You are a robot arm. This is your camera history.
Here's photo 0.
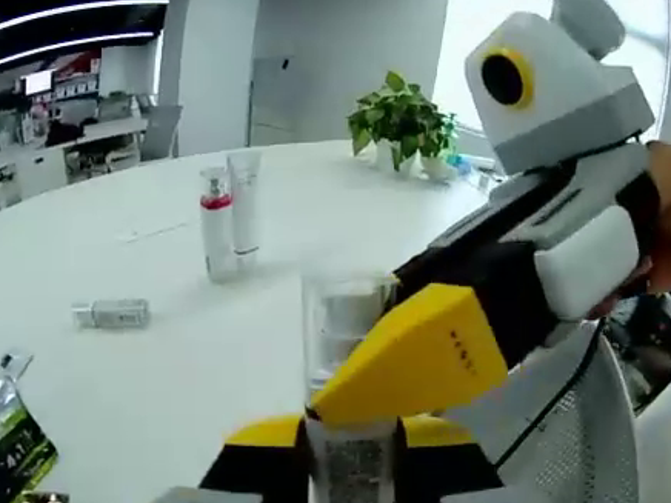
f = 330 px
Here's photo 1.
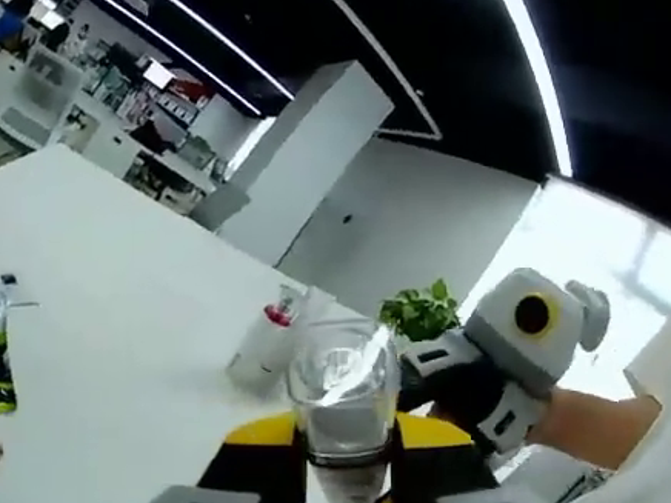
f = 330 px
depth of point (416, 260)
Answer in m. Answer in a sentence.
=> The camera is separated from point (416, 260) by 3.094 m.
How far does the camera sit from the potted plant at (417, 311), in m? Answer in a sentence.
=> The camera sees the potted plant at (417, 311) at a depth of 1.116 m.
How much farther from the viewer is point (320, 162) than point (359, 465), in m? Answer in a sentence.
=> From the camera, point (320, 162) is more distant than point (359, 465) by 3.148 m.
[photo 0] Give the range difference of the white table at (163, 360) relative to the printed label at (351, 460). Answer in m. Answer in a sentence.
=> Along the optical axis, the white table at (163, 360) is offset behind the printed label at (351, 460) by 0.236 m.
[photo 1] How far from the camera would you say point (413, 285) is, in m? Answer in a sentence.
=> Point (413, 285) is at a depth of 2.992 m.
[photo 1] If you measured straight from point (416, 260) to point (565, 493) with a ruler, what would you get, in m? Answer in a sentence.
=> The estimated distance from point (565, 493) to point (416, 260) is 2.469 m.
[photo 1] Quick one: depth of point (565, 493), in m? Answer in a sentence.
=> Looking through the camera, point (565, 493) is about 1.278 m away.
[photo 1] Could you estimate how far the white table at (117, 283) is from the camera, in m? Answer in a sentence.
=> From where the picture was taken, the white table at (117, 283) is about 0.444 m away.
